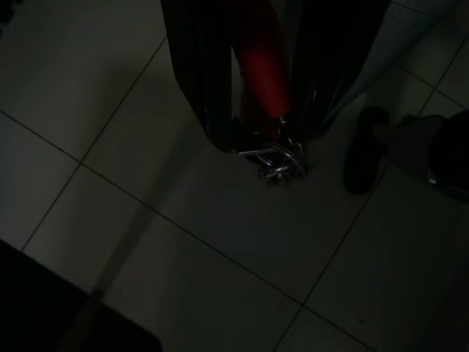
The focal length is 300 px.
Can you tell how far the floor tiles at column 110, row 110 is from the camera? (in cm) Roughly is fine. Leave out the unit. 69
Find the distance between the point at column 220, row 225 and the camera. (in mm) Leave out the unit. 679
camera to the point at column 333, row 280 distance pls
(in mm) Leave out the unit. 658
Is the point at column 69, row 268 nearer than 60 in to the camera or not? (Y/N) Y
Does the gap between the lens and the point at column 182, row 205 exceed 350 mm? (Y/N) Y
